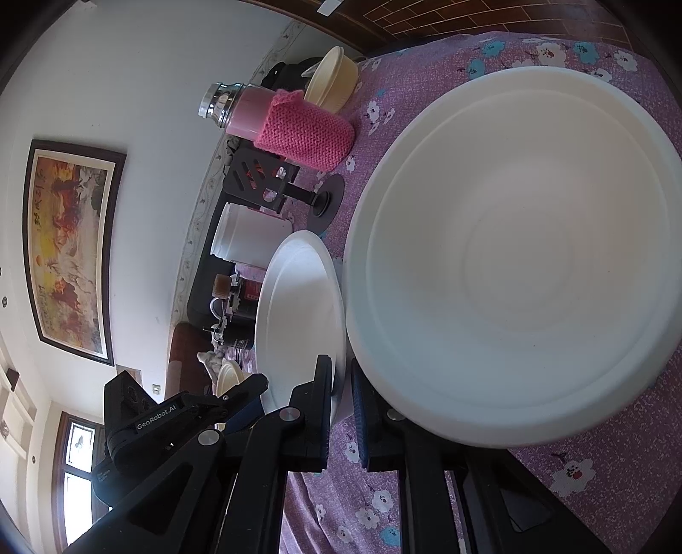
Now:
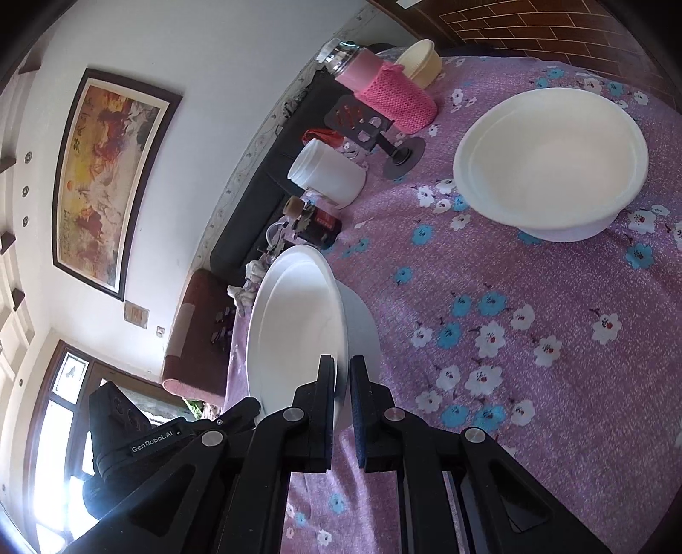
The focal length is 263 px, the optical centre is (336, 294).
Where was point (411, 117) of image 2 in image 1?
[322, 154]
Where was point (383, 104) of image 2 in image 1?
[285, 147]
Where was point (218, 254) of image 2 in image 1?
[193, 307]
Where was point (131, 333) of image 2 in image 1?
hidden
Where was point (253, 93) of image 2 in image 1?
[194, 138]
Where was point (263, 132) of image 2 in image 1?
[212, 175]
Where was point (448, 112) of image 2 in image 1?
[366, 134]
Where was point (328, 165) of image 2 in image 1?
[245, 232]
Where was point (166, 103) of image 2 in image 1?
[113, 164]
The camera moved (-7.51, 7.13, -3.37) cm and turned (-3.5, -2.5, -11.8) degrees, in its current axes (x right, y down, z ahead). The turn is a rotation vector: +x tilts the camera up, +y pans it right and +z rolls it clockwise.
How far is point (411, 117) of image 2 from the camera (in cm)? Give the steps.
Same point in image 1: (322, 154)
Lens distortion: too large to triangulate
Depth by eye ≈ 30.2 cm
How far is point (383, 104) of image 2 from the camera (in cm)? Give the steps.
Same point in image 1: (285, 147)
Lens distortion: too large to triangulate
Depth by eye ≈ 28.9 cm
